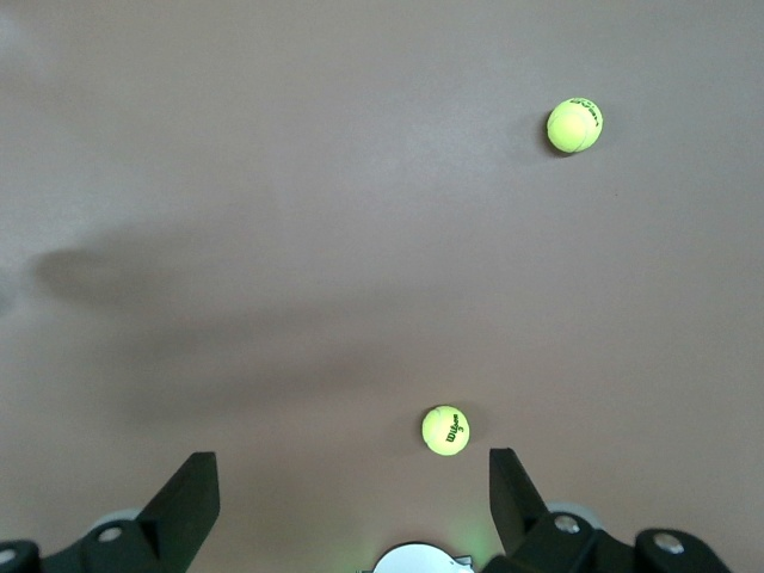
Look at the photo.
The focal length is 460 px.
Would you say the yellow-green tennis ball at (574, 124) is wider than 1 in?
=> Yep.
Depth of the yellow-green tennis ball at (574, 124) from the viewer? Answer in a sentence.
=> From where the picture was taken, the yellow-green tennis ball at (574, 124) is about 22.5 in away.
